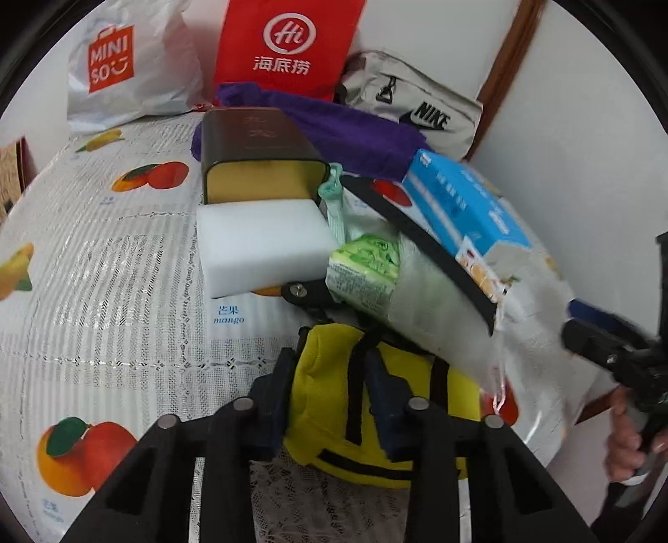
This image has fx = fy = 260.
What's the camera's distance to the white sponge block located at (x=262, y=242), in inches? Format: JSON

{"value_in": 5.2}

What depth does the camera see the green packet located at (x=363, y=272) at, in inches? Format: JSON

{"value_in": 5.2}

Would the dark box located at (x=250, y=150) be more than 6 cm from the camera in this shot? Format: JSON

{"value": true}

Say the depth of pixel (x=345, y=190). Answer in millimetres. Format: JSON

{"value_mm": 150}

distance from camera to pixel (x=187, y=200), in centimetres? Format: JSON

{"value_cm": 18.0}

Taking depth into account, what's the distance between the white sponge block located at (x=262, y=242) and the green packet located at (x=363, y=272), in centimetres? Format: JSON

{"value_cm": 5.6}

